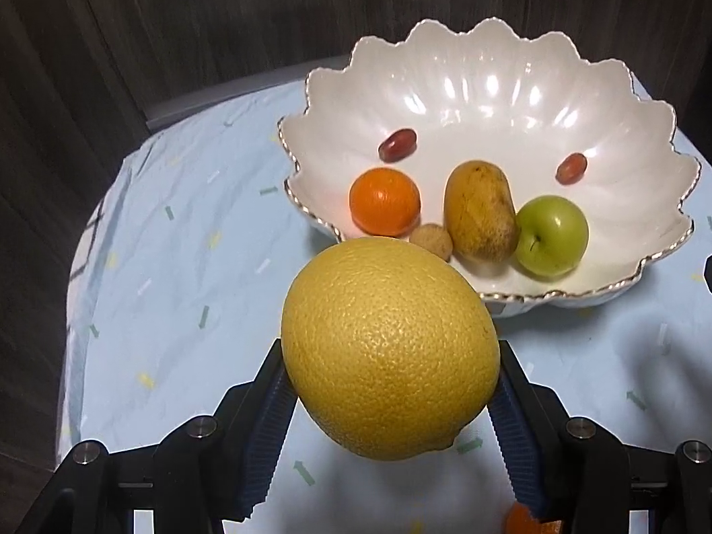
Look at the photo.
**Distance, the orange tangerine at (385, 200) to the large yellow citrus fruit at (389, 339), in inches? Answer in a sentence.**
The distance of the orange tangerine at (385, 200) from the large yellow citrus fruit at (389, 339) is about 6.7 inches.

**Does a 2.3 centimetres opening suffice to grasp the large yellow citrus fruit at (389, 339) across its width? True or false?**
false

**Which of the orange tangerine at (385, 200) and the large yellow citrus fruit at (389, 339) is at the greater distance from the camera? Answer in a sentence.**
Out of the orange tangerine at (385, 200) and the large yellow citrus fruit at (389, 339), the one further from the camera is the orange tangerine.

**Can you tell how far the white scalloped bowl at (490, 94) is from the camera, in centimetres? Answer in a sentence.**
The white scalloped bowl at (490, 94) lies at roughly 34.3 centimetres from the camera.

